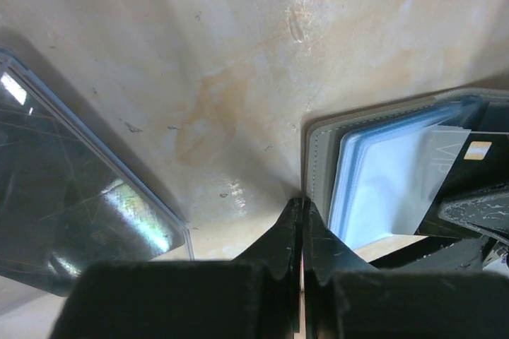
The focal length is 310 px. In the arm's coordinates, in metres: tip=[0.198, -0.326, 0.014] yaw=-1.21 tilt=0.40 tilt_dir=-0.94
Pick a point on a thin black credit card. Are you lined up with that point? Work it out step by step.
Thin black credit card: pixel (502, 159)
Spot straight below the gripper: (298, 204)
Error right in the picture ≈ 0.095 m
Error up in the picture ≈ 0.020 m
Picture right, in the arm's axes = (cos(yaw), sin(yaw)) = (cos(-1.21), sin(-1.21)) = (0.353, -0.936)
Picture up, in the arm's axes = (-sin(yaw), cos(yaw)) = (0.936, 0.353)
Move = error right × picture right + error up × picture up = 0.095 × (0.353, -0.936) + 0.020 × (0.936, 0.353) = (0.052, -0.082) m
Target = tip + move = (0.198, -0.326) + (0.052, -0.082) = (0.250, -0.408) m
Distance to move = √(0.052² + (-0.082)²) = 0.097 m
Lined up (within 0.02 m)? 0.097 ≥ 0.02, so no
